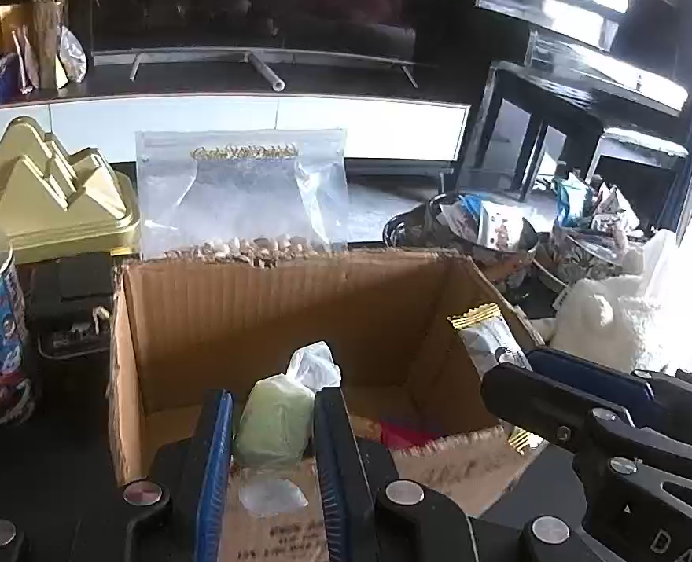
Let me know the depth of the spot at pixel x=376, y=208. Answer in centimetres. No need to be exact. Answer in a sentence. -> Seen from the camera, the spot at pixel x=376, y=208 lies at a depth of 157 cm.
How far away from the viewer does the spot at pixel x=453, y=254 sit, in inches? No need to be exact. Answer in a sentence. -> In this image, the depth of the spot at pixel x=453, y=254 is roughly 13 in.
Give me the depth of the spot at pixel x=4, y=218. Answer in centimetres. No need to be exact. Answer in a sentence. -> The camera sees the spot at pixel x=4, y=218 at a depth of 33 cm.
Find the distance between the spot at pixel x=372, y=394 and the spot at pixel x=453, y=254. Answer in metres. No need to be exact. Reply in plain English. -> Straight-line distance, the spot at pixel x=372, y=394 to the spot at pixel x=453, y=254: 0.14 m.
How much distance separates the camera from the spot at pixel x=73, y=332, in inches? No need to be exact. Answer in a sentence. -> The distance from the camera to the spot at pixel x=73, y=332 is 13 in.
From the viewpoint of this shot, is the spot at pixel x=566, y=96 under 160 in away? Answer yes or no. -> Yes
